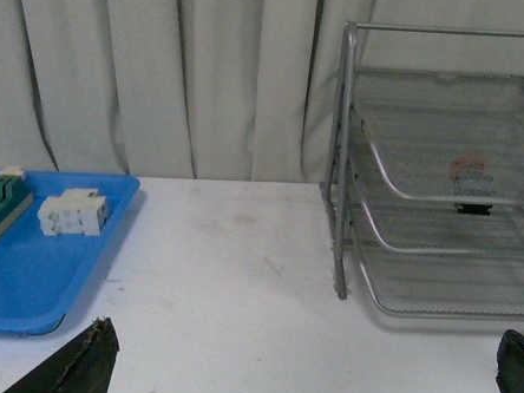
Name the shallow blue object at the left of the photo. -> A blue tray
Should the TCP slide left or right to align with the rack at (x=346, y=172)? Tell me briefly. -> I'd say right.
Along the line the hand is pointing, how far ahead of the fingertips does the rack at (x=346, y=172) lie (inches)? Tell me briefly. -> 16.0 inches along the approach axis.
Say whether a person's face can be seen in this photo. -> No, there is no face in view.
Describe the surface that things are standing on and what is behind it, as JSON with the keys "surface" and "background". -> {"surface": "white tabletop with faint scuffs", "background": "pale hanging curtain"}
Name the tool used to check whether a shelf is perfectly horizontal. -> A spirit level
